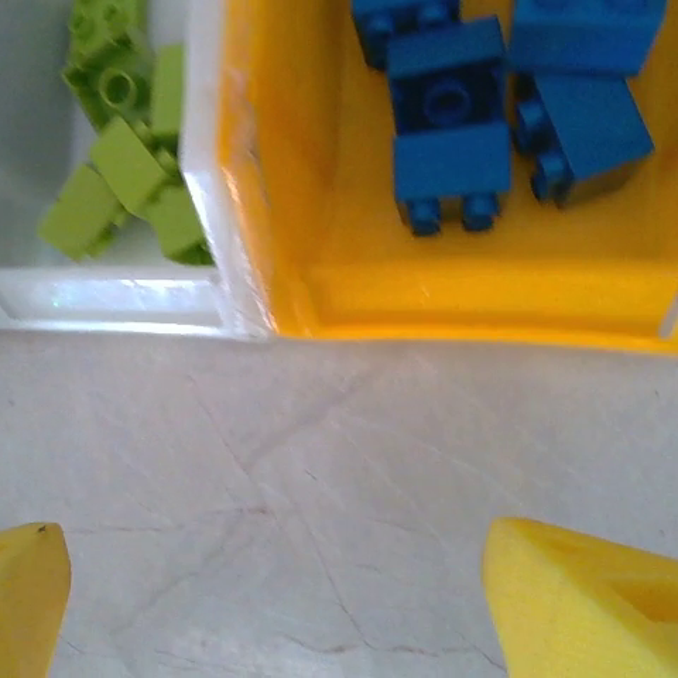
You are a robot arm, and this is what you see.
If the photo were cut vertically halfway between the small square blue studded brick at (445, 71) and the blue lego at (561, 36), would the small square blue studded brick at (445, 71) be on the right or left piece? left
To drag the orange-yellow bin at (617, 271) toward the centre of the photo, which way should it be pulled, left or right? left
In the unaltered camera image, is the blue lego at (561, 36) to the left or right of the gripper? right
Suppose a fan blew on the small square blue studded brick at (445, 71) from the side that faces away from the centre of the picture. Which way would it get pushed, left or right? left
